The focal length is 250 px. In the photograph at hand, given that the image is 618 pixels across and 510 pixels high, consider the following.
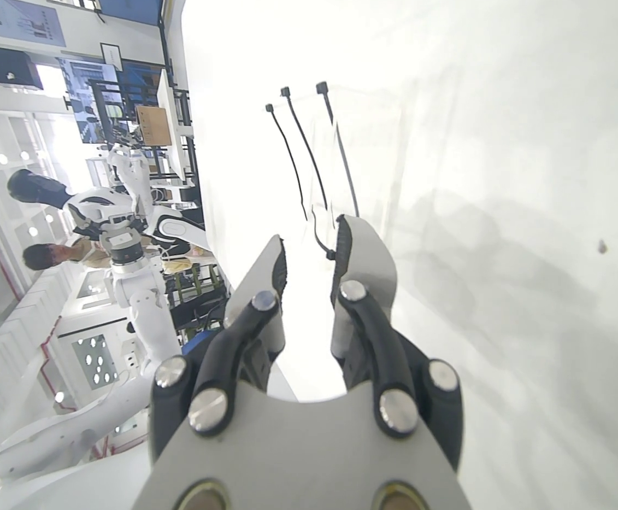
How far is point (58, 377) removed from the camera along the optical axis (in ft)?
14.44

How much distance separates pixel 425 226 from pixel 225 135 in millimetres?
403

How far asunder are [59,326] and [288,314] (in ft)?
18.98

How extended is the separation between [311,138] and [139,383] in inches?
31.64

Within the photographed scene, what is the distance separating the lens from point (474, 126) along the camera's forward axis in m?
0.08

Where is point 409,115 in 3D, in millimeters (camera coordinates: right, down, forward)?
(47, -66, 106)

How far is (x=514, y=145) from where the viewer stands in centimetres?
7.4

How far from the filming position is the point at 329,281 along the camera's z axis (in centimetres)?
21.0

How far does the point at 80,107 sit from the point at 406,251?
5425 millimetres

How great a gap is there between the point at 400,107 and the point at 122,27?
5520 millimetres

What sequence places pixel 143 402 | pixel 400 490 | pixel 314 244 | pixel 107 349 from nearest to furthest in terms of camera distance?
1. pixel 400 490
2. pixel 314 244
3. pixel 143 402
4. pixel 107 349

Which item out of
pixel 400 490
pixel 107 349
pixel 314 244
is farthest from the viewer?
pixel 107 349

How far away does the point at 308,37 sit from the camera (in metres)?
0.16

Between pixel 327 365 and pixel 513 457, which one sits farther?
pixel 327 365

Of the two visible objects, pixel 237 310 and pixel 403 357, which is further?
pixel 237 310

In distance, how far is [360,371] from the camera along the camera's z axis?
2.89 inches

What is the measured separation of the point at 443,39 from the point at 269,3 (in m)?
0.19

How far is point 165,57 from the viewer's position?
3853 mm

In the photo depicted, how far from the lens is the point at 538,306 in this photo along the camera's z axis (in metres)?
0.08

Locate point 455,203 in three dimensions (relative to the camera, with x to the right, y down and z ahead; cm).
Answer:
(6.2, -2.2, 9.7)

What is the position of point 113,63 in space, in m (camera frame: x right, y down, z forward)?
(-2.810, -2.788, 3.536)

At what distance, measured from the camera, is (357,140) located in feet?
0.46

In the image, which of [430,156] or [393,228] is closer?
[430,156]
